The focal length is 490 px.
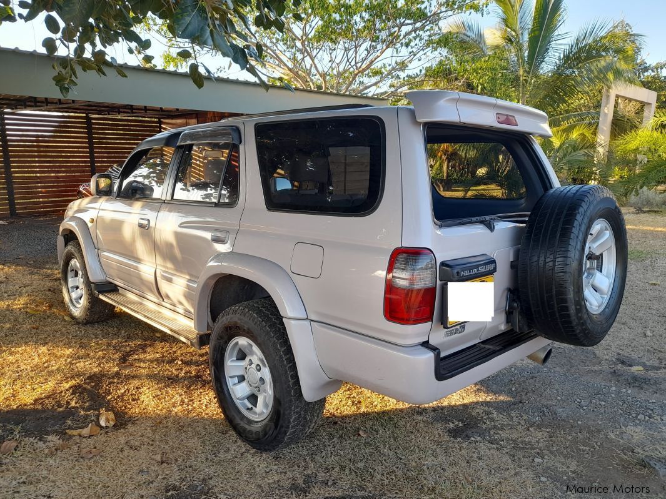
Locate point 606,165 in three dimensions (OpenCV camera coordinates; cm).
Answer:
(655, -202, 1163)

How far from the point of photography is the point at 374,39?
52.1ft

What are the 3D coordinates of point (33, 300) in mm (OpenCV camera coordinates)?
(-3382, 579, 5486)

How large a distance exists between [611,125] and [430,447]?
55.6ft

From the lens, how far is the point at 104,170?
1443cm

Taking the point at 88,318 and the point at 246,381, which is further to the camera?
the point at 88,318

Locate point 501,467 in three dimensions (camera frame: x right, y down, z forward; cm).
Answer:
(92, 120, 267)

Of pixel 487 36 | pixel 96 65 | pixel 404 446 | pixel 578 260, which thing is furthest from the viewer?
pixel 487 36

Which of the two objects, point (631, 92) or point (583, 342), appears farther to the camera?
point (631, 92)

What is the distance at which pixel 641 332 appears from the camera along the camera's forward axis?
4604 millimetres

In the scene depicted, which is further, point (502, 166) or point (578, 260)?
point (502, 166)

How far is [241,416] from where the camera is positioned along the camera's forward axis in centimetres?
287

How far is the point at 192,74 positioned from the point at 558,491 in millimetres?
3184

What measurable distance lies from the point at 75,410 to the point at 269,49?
51.4 ft

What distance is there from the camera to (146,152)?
4081 millimetres

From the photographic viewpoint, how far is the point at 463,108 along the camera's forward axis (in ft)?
7.77

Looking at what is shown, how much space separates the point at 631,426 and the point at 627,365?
1.02 m

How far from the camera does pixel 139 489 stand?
2.50 metres

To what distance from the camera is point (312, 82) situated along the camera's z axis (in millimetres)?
17672

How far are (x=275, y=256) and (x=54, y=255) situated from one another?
694 centimetres

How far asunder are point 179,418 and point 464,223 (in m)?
2.18

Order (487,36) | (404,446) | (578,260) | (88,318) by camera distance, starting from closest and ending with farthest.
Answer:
(578,260) < (404,446) < (88,318) < (487,36)

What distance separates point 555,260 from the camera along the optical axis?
241 centimetres
